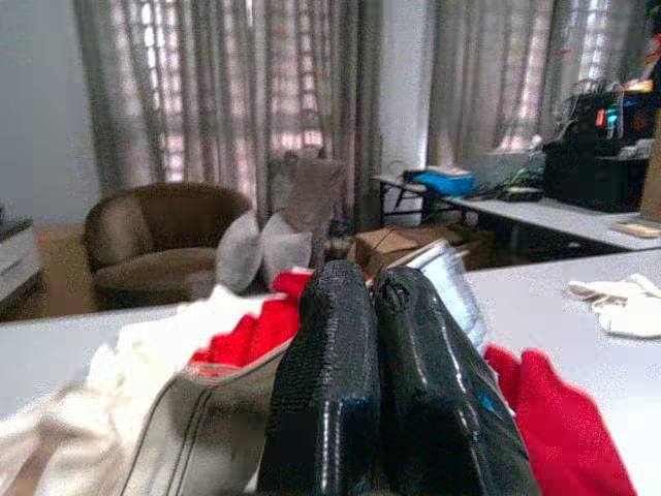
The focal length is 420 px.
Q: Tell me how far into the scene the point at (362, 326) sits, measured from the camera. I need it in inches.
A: 2.7in
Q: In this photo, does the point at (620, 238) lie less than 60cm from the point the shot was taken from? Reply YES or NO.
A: NO
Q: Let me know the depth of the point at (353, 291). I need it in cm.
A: 7.8cm
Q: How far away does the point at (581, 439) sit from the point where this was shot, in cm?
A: 34.5cm
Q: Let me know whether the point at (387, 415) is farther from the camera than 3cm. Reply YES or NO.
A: YES
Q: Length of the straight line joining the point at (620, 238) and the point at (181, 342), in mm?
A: 1137mm
